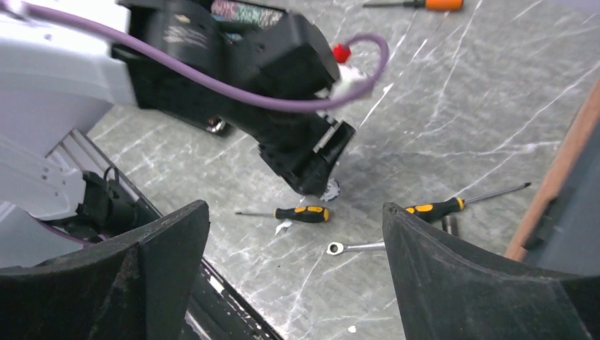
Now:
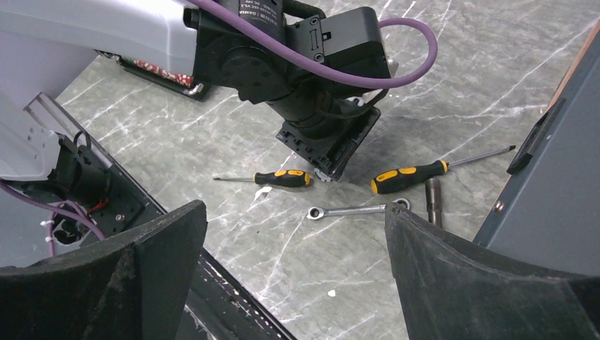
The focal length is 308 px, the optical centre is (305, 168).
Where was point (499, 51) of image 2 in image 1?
[510, 88]
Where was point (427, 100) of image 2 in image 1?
[441, 136]
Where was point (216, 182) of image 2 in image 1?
[238, 216]
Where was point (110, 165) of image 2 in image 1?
[137, 198]
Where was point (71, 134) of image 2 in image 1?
[101, 169]
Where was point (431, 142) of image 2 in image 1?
[447, 178]
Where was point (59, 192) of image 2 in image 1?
[95, 226]
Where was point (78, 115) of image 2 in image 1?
[108, 150]
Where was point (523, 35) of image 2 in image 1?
[534, 72]
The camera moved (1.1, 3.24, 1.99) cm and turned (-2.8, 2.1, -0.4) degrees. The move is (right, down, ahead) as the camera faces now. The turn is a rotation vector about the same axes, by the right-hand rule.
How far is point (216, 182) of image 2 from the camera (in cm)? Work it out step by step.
Same point in image 1: (238, 216)
Lens distortion: small
Without the rotation = (238, 216) rotated by (2.8, -2.1, 0.4) degrees = (226, 201)
Disparity in y = 201 - 182 = 19 px
Pixels from centre = 201 - 168 = 33 px
Depth = (focal length * move down - pixels from centre * move ahead) / disparity = (308 * 3.24 - 33 * 1.99) / 19 = (997.92 - 65.67) / 19 = 932.25 / 19 = 49.1 cm
